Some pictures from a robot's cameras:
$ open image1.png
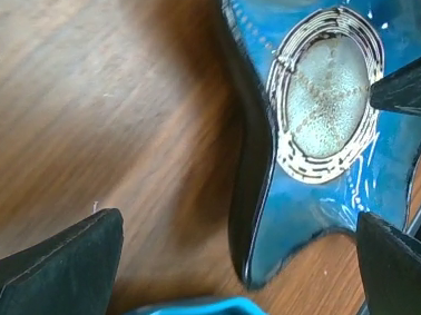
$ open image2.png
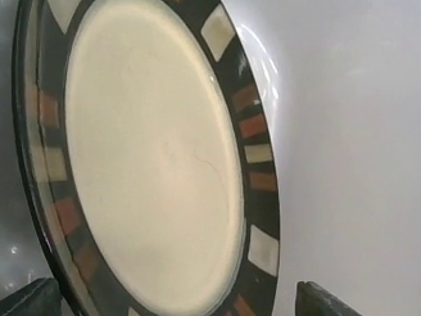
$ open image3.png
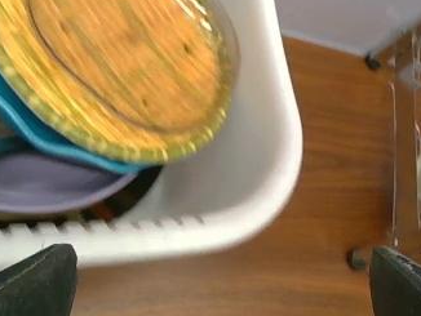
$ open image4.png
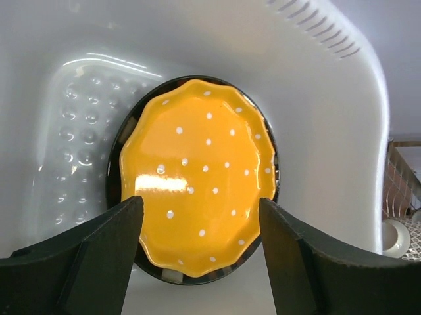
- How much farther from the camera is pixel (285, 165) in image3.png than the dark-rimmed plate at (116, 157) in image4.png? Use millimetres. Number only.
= 91
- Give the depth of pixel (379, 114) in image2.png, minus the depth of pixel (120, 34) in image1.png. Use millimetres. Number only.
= 126
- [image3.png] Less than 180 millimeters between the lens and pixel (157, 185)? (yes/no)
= No
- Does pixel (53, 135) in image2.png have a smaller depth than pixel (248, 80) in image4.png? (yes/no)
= Yes
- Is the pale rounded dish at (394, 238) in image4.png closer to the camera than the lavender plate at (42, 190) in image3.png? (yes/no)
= No
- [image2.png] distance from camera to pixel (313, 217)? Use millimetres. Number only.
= 323
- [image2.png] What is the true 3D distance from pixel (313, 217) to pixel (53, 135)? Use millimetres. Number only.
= 228
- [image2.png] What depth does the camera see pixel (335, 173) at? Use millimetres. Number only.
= 319
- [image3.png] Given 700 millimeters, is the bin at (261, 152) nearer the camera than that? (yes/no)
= Yes
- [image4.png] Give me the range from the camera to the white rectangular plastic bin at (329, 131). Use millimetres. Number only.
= 311
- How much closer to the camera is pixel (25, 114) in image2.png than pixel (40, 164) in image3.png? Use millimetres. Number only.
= 194
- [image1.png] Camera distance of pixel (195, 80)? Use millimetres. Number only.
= 205
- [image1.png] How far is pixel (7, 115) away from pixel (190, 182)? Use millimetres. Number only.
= 87
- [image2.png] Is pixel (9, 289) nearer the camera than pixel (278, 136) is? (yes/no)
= Yes
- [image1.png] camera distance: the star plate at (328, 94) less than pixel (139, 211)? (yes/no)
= No
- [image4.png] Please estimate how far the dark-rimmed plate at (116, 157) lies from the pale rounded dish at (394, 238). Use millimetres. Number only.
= 460
